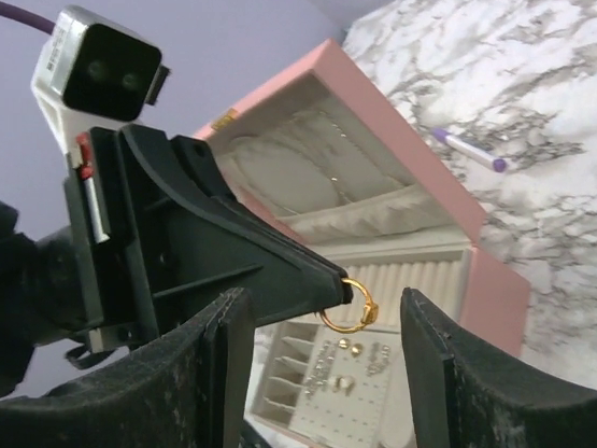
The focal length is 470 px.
Can you tell if point (292, 196) is closer to the camera than point (118, 193)?
=> No
So how far away from us is point (477, 421) in this picture? (Unit: mm) Just the number.
=> 60
Could you estimate how far point (336, 240) is from the camera? (Unit: mm) Just the number.
=> 459
How far off is point (460, 140) from point (477, 421)? (Unit: mm) Just the number.
=> 487
I'd like the distance from the camera to point (460, 140). (Unit: mm) Just the number.
=> 505
Is point (466, 162) more distant from the camera than 300 mm?
=> Yes
